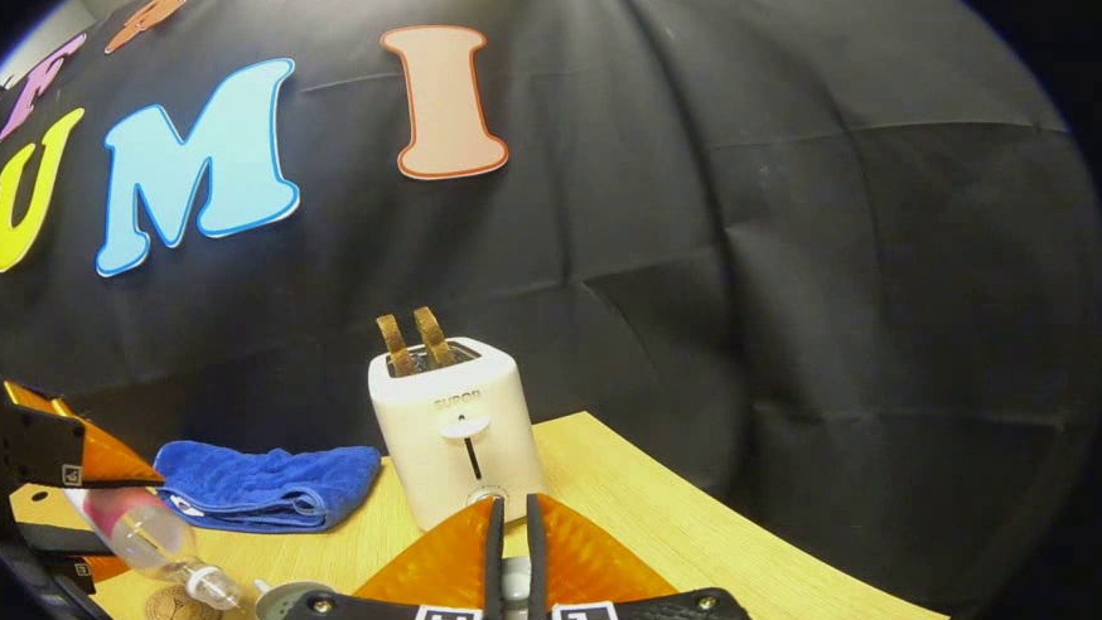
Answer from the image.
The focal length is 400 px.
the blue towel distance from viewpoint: 34.6 cm
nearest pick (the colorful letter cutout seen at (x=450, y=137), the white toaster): The white toaster
